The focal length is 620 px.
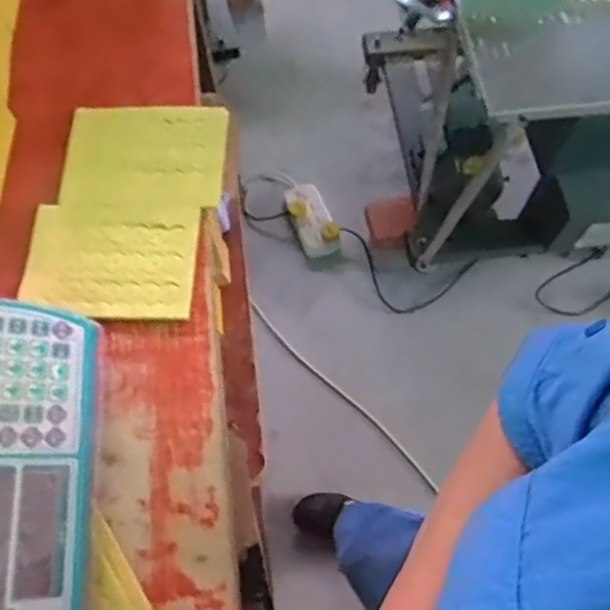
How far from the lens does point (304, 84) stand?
172.8 centimetres

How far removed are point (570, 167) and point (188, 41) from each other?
83.0cm

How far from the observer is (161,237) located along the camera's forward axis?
1.942 ft

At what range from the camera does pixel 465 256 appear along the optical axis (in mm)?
1368

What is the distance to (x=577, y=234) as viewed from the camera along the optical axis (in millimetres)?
1281

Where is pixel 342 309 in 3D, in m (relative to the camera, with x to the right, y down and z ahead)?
(0.092, 0.010, 1.500)

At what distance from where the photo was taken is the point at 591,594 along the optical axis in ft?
0.77

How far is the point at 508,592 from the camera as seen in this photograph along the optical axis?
0.26m

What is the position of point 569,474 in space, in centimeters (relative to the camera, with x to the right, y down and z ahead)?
(11.4, 7.3, 26.6)

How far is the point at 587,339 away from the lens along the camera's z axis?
0.37 metres

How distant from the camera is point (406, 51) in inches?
61.98

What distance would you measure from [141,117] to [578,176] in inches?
36.05

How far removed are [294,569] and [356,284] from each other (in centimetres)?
66.8

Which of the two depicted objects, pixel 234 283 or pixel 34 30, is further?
pixel 234 283

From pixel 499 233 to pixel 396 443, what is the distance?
1.700 feet

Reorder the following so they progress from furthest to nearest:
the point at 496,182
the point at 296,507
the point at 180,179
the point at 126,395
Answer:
1. the point at 496,182
2. the point at 296,507
3. the point at 180,179
4. the point at 126,395

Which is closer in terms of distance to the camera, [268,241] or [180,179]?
[180,179]

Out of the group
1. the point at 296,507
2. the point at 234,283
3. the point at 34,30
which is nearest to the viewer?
the point at 34,30

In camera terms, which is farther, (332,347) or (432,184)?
(332,347)

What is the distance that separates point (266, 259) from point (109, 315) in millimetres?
987

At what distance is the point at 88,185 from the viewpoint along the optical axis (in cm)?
61.4

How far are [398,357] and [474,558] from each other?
3.762ft

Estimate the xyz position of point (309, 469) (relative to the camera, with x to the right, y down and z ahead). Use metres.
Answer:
(0.009, 0.360, 1.343)
